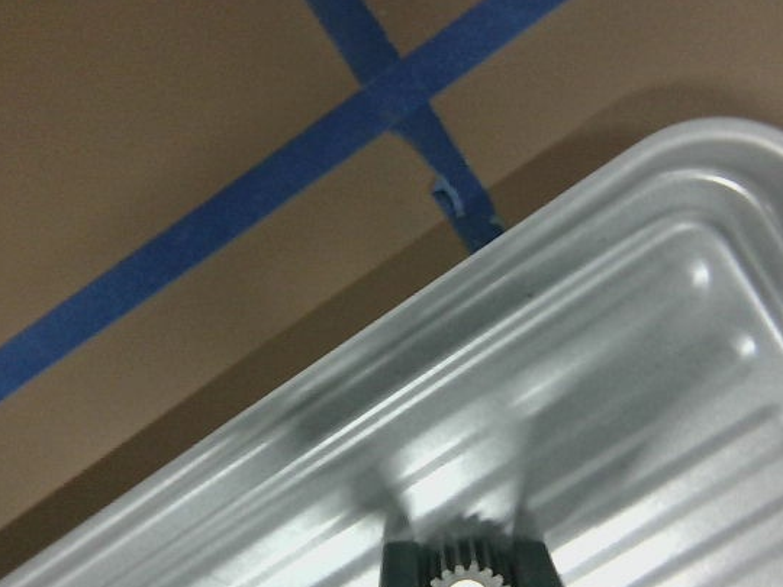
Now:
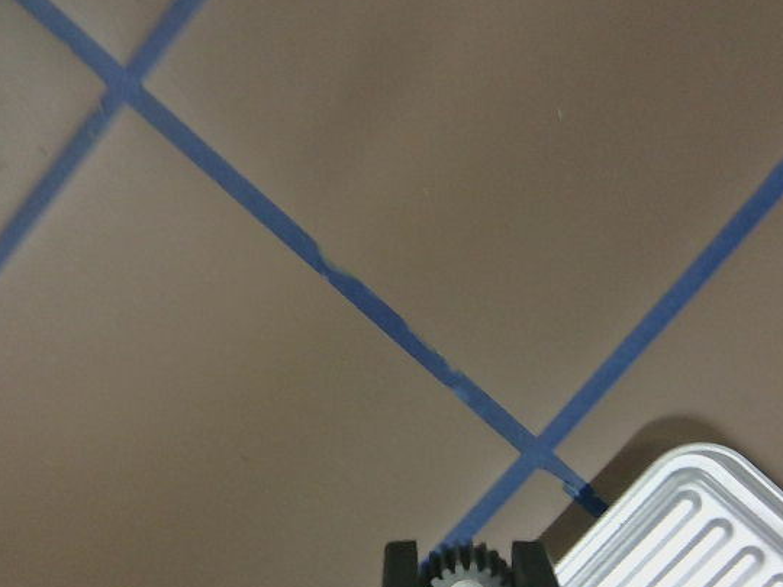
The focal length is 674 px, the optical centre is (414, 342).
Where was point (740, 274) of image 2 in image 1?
out of view
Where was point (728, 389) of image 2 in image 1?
out of view
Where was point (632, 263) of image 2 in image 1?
out of view
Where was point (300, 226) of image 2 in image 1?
out of view
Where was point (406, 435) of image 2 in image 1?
out of view
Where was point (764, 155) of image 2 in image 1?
out of view
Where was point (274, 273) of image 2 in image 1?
out of view
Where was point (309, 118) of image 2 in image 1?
out of view
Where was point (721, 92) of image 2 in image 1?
out of view
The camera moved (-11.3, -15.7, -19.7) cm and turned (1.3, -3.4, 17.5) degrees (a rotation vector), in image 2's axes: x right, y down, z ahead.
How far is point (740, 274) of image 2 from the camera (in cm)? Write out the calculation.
In image 1: out of view, so can't triangulate
Depth by eye ≈ 31.9 cm
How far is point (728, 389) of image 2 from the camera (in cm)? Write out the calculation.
In image 1: out of view, so can't triangulate
Depth by eye ≈ 32.7 cm
